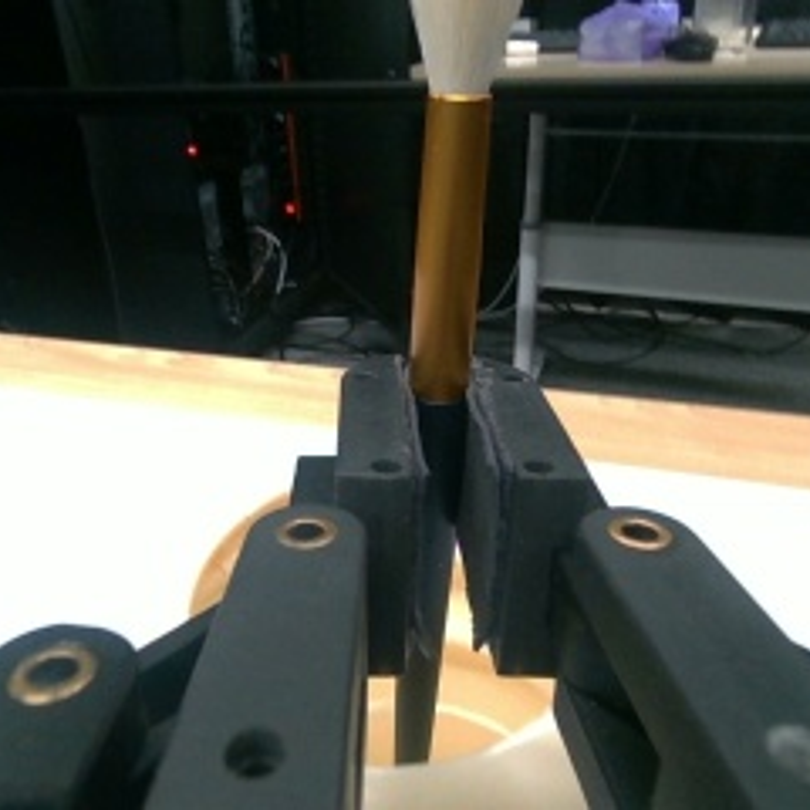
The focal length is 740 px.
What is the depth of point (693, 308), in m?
1.919
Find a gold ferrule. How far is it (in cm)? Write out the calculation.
Position in the image: (457, 113)
Edges: (438, 401), (459, 94)
Apparent size = sqrt((459 - 438)**2 + (401 - 94)**2) = 308 px
Real size ~ 4.0 cm
Depth = focal length * real size / apparent size = 740 * 4.0 / 308 = 9.6 cm
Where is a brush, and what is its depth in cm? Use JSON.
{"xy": [447, 194], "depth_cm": 9.2}
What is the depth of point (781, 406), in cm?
161.8
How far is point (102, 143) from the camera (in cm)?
133.9
